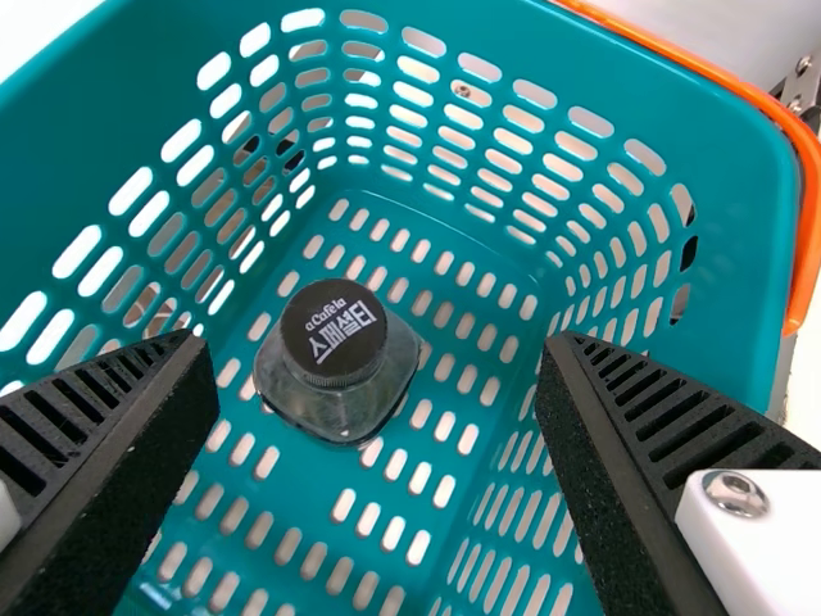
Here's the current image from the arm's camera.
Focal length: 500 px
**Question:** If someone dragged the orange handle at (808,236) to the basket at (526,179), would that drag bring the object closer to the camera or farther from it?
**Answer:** farther

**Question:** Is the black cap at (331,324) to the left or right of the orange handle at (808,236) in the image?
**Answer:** left

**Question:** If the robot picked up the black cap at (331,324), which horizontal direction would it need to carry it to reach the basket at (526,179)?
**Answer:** right

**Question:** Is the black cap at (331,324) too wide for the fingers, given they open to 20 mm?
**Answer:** Yes.

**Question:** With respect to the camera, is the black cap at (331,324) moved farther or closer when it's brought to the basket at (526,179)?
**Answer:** farther

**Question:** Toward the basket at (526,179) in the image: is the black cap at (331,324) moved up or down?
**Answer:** up

